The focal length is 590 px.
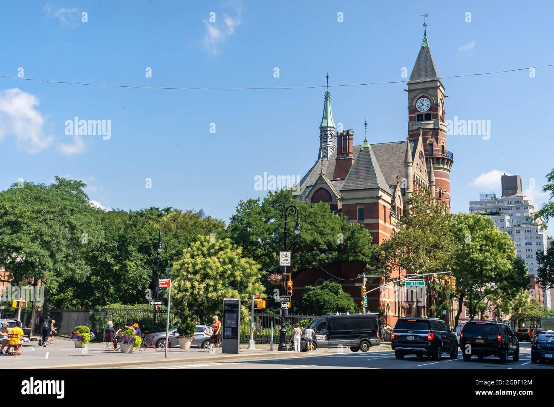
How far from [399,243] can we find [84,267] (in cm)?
2875

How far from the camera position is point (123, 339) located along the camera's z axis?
27.9m

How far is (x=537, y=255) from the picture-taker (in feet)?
194

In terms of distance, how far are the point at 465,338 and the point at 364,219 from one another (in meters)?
37.4

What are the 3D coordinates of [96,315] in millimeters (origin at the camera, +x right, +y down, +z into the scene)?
(-13024, 8054, 42750)

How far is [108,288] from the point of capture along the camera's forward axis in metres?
55.9

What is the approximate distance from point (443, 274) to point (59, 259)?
1537 inches

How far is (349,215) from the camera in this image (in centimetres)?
6319

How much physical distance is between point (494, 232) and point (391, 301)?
1493cm

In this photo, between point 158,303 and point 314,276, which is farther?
point 314,276

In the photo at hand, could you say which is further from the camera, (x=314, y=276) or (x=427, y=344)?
(x=314, y=276)

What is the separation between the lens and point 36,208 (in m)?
42.7

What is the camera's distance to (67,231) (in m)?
43.8

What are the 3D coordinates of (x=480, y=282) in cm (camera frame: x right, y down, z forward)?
(2236, 870, 6538)

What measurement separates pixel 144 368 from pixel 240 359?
605 cm

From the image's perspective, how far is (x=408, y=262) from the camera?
5647 centimetres

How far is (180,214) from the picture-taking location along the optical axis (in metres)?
72.3

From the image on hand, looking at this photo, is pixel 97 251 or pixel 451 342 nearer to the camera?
pixel 451 342

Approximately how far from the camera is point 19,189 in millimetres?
45188

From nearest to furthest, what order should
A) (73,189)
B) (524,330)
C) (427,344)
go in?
(427,344)
(73,189)
(524,330)

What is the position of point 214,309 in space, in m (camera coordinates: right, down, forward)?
(-4.73, 8.01, 44.72)

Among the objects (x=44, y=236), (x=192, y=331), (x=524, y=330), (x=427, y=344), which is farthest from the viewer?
(x=524, y=330)
